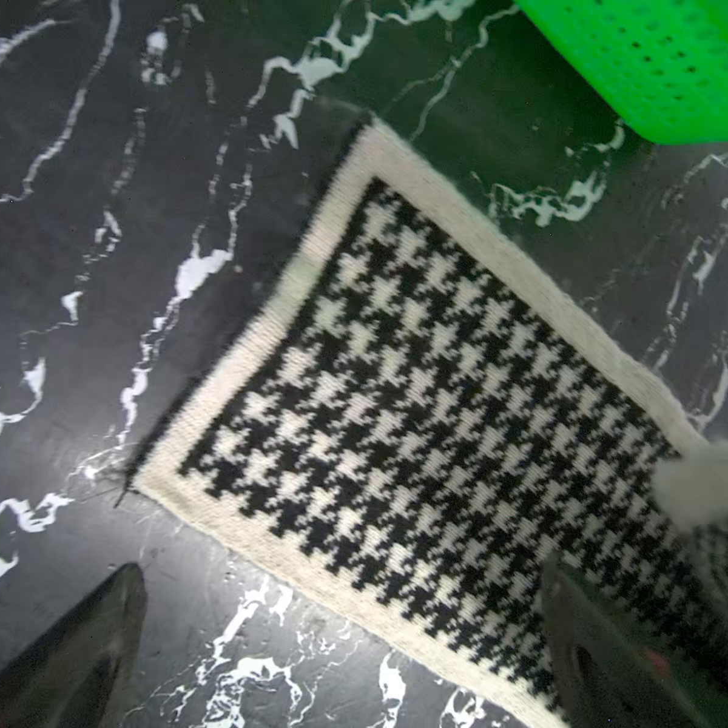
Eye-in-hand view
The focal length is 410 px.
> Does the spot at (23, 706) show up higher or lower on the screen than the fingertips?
lower
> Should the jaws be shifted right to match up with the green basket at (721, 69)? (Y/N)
Y
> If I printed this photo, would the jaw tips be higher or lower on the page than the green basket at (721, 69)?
lower
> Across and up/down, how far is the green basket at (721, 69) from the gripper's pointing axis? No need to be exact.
right by 13 centimetres and up by 11 centimetres
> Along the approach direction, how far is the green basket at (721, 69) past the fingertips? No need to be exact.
10 centimetres
